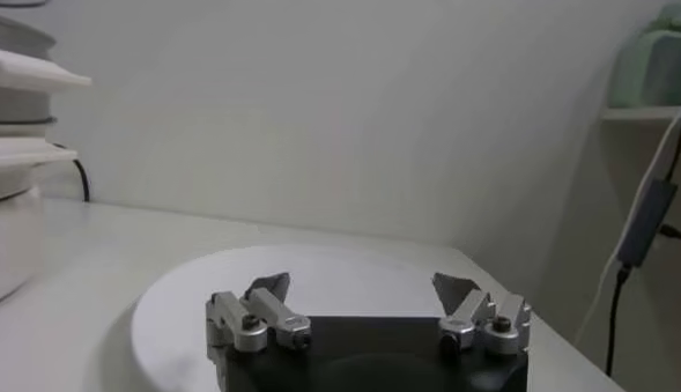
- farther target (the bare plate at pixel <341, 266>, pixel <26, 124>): the bare plate at pixel <341, 266>
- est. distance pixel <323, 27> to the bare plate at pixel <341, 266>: 373 millimeters
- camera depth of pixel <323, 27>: 588 millimeters
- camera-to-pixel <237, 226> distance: 614 millimeters
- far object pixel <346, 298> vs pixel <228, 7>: pixel <228, 7>
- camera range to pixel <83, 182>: 600 millimeters
